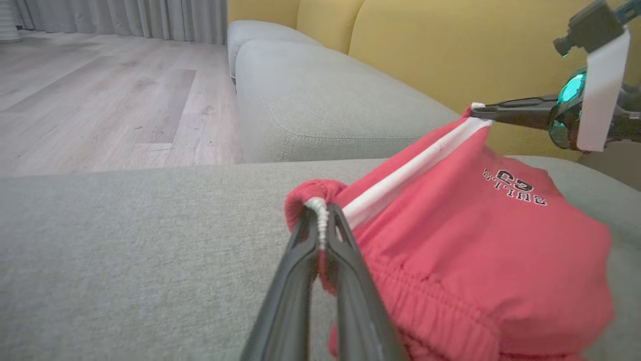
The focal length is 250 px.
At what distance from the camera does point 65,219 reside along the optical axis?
159mm

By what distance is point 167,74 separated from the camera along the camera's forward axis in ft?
5.279

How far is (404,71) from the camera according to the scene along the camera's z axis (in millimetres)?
934

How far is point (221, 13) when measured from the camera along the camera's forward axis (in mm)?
2639

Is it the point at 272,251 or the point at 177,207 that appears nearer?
the point at 272,251

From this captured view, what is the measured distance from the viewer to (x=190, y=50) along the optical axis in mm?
2289

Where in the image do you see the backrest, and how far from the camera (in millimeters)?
[425, 44], 834 millimeters

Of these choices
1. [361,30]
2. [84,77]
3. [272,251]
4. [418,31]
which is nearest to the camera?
[272,251]

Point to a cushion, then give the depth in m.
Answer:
[320,101], 0.504 m

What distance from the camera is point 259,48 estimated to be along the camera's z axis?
38.02 inches

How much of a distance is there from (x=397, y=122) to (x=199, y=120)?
0.970 metres

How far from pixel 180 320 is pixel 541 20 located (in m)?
0.829

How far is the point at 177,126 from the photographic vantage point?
1056 millimetres

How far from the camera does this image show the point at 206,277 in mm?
135

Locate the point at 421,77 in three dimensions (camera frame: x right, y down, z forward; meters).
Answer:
(0.356, -0.400, 0.851)

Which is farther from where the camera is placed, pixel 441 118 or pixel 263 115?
pixel 441 118

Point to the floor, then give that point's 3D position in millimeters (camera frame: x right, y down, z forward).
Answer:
(100, 101), at (-1067, -440, 1147)

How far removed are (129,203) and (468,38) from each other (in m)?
0.882

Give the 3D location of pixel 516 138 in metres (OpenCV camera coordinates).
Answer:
(0.483, -0.131, 0.588)
